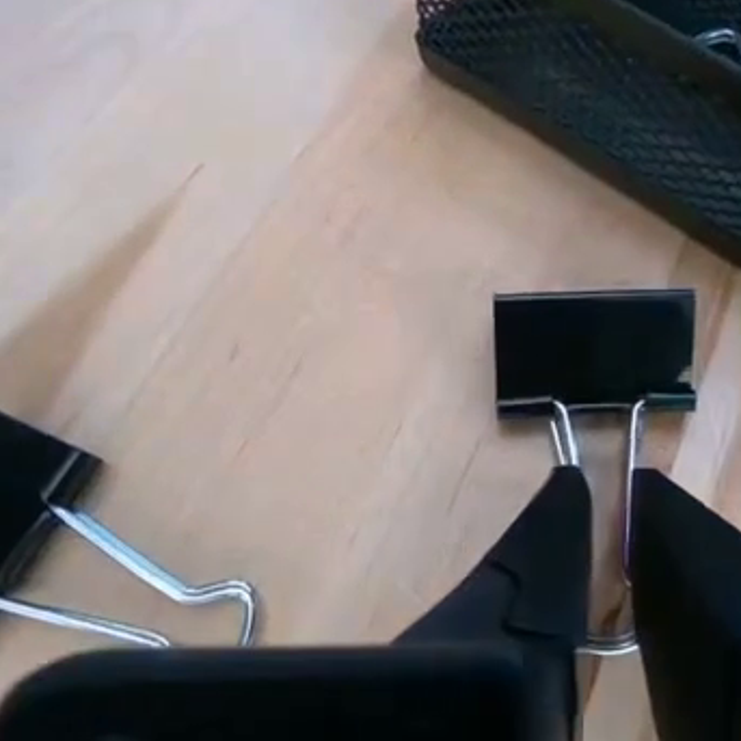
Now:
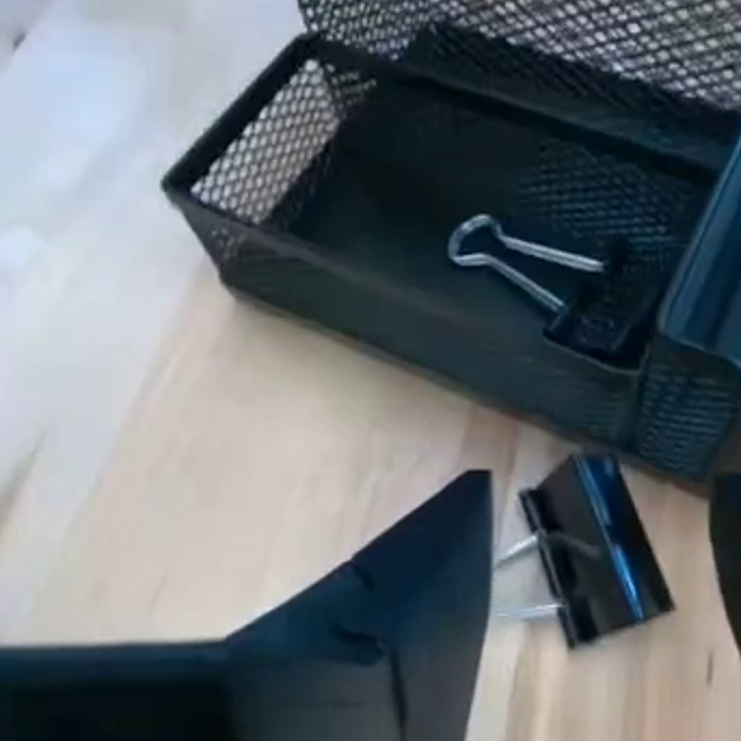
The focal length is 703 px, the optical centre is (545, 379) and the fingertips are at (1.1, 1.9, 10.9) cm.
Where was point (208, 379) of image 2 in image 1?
[382, 150]
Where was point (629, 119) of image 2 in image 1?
out of view
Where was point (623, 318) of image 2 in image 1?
out of view
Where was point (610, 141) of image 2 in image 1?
out of view
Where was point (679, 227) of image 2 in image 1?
out of view
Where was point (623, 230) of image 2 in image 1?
out of view
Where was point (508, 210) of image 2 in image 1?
out of view
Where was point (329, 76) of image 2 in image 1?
out of view
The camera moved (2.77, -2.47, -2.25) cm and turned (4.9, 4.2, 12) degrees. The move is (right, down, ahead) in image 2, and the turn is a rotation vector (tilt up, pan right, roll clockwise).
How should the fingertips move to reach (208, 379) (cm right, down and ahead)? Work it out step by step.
Match in image 1: (382, 150)
Lens distortion: small
Without the rotation = (382, 150) rotated by (-4.9, -4.2, -12) degrees = (293, 254)
Parallax in y = 254 - 379 = -125 px
Pixels from centre = 254 - 379 = -125 px
Depth = (focal length · move down - pixels from centre · move ahead) / parallax = (703 · (-2.47) - (-125) · (-2.25)) / (-125) = (-1736.41 - 281.25) / (-125) = -2017.66 / (-125) = 16.1 cm
Right of the camera = (x - centre x) · depth / focal length = (208 - 545) · 16.1 / 703 = -7.7 cm
Down from the camera = (y - centre y) · depth / focal length = (379 - 379) · 16.1 / 703 = 0.0 cm
Offset = (right, down, depth) - fingertips = (-7.7, 0.0, 16.1) - (1.1, 1.9, 10.9) = (-8.8, -1.9, 5.2) cm
Between the fingers? no
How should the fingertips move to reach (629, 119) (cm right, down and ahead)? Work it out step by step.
Match in image 1: out of view, so can't triangulate
Estimated depth ≈ 18.4 cm
Right of the camera = (x - centre x) · depth / focal length = (629 - 545) · 18.4 / 703 = 2.2 cm
Down from the camera = (y - centre y) · depth / focal length = (119 - 379) · 18.4 / 703 = -6.8 cm
Offset = (right, down, depth) - fingertips = (2.2, -6.8, 18.4) - (1.1, 1.9, 10.9) = (1.1, -8.7, 7.5) cm
Between the fingers? no
